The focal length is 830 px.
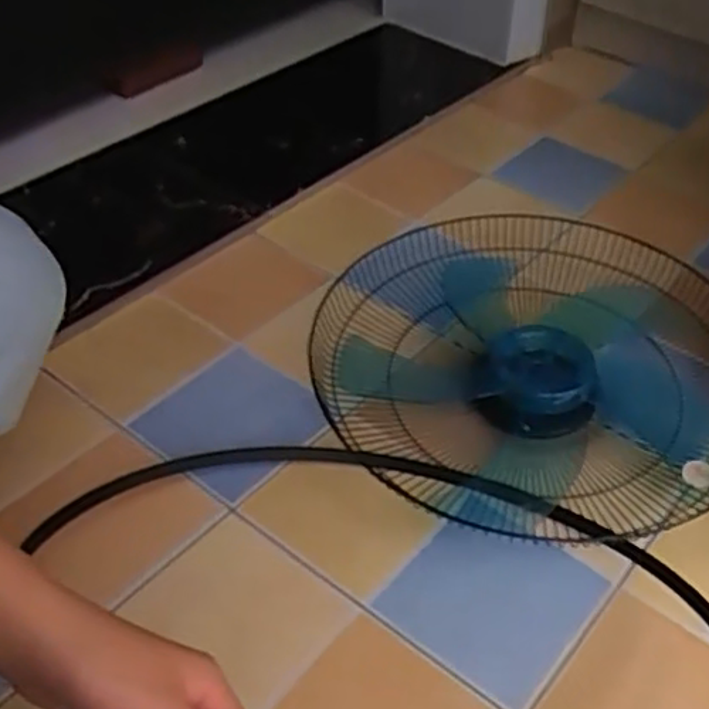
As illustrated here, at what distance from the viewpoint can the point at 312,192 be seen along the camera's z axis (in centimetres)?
107.8

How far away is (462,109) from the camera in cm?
123.2

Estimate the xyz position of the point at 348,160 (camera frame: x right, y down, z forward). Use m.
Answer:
(-0.006, -0.262, 1.151)

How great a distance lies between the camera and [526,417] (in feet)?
2.525

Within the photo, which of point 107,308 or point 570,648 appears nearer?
point 570,648

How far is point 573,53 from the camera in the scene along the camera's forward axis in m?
1.385

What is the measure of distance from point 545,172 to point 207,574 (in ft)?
2.419

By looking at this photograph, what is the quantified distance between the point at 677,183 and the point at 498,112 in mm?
289

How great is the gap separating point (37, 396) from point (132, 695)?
521mm

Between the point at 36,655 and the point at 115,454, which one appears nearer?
the point at 36,655

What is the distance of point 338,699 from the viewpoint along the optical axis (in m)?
0.619

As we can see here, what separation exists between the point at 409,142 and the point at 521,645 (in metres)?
0.741

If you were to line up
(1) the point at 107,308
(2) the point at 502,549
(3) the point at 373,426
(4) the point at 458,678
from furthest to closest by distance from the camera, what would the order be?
(1) the point at 107,308 → (3) the point at 373,426 → (2) the point at 502,549 → (4) the point at 458,678

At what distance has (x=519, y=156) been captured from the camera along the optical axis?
3.749 feet

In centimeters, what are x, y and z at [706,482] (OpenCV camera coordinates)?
(30.7, 11.2, 69.5)

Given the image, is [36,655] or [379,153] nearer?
[36,655]

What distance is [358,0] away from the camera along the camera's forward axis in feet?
4.943

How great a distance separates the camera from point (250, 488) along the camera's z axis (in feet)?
2.445

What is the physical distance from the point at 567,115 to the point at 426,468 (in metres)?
0.725

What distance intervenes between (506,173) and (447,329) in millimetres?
353

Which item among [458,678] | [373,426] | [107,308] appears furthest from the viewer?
[107,308]

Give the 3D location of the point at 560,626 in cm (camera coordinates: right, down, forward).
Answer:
(16.5, 21.8, 64.6)

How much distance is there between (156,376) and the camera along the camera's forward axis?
85.7 cm
